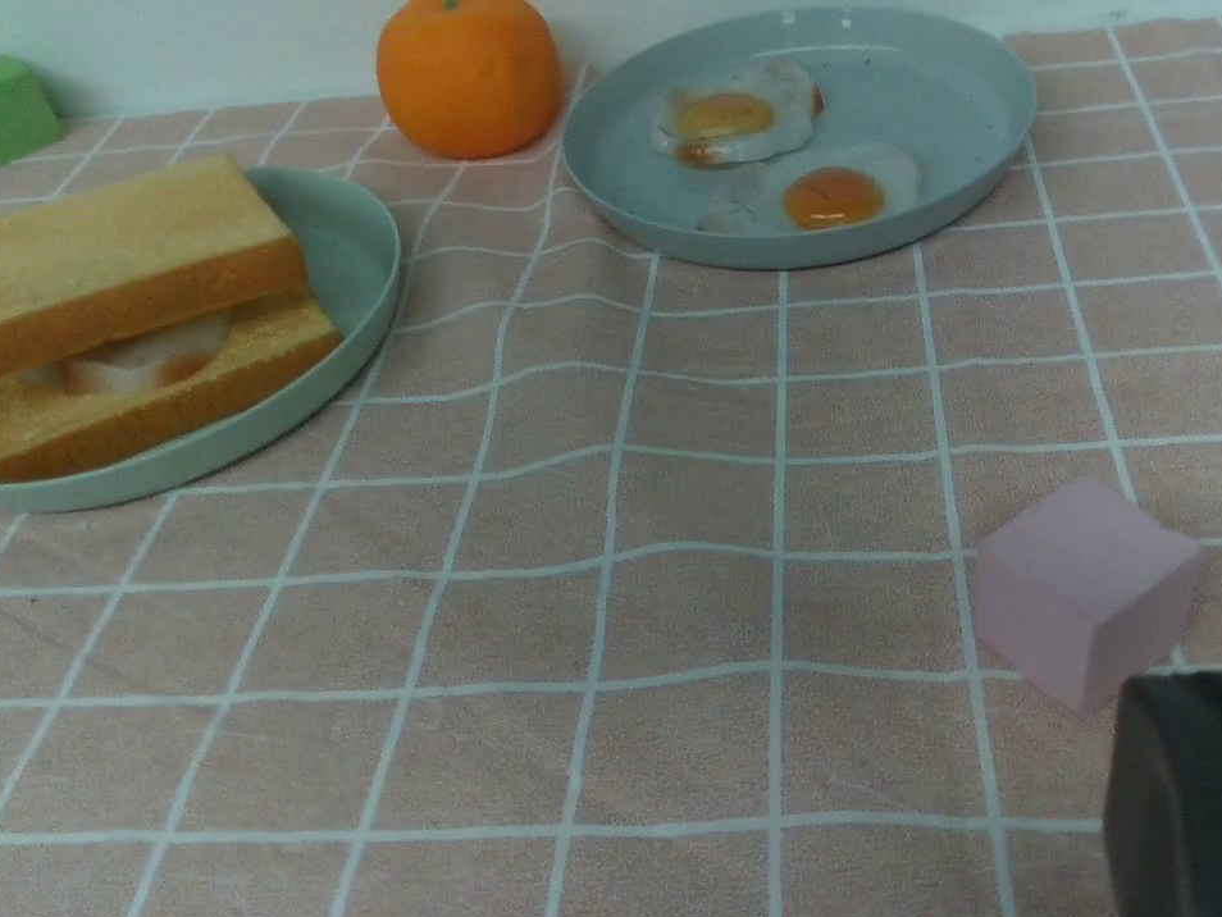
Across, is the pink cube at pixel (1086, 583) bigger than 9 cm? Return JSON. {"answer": false}
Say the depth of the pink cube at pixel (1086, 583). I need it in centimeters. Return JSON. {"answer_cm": 25.1}
